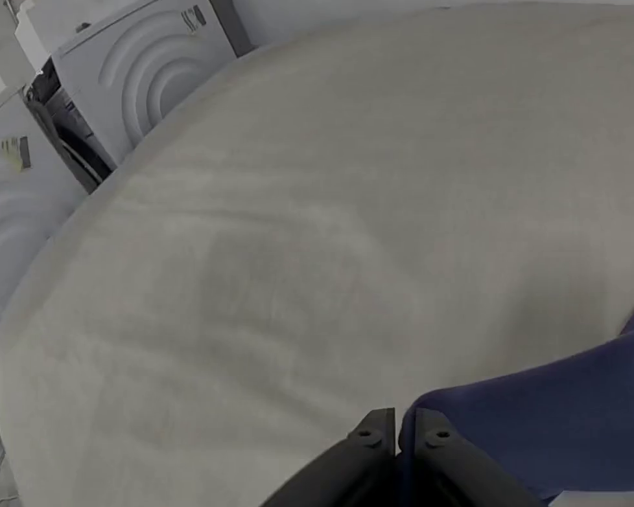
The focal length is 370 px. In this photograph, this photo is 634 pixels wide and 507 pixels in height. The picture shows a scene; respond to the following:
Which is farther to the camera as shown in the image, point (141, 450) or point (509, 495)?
point (141, 450)

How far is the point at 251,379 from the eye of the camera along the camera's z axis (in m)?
0.220

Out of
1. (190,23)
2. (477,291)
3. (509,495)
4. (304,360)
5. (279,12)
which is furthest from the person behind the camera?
(279,12)

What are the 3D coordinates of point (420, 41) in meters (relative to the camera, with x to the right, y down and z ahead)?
(0.156, -0.358, 0.532)

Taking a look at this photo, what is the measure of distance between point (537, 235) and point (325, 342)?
14.5cm

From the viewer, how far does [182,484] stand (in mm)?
190

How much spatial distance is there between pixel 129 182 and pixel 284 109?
319 mm

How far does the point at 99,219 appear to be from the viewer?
0.571m

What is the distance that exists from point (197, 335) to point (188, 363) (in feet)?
0.076

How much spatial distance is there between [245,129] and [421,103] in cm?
26.5

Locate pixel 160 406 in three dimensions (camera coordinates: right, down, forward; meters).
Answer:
(-0.116, 0.106, 0.237)

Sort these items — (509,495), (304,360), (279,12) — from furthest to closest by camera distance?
(279,12) → (304,360) → (509,495)

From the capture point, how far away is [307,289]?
0.249m

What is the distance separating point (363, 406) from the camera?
0.582 ft

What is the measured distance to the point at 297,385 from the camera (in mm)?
203

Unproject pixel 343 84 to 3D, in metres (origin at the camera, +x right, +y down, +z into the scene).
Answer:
(0.029, -0.242, 0.493)

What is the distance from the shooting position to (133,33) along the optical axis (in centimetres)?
84.0

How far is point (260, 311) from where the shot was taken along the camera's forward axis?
255 mm

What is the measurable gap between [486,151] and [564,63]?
8.43 inches

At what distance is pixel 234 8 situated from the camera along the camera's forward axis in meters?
1.132

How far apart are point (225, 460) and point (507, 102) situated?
0.375 meters

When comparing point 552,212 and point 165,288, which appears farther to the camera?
point 165,288

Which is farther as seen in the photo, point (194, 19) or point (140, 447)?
point (194, 19)
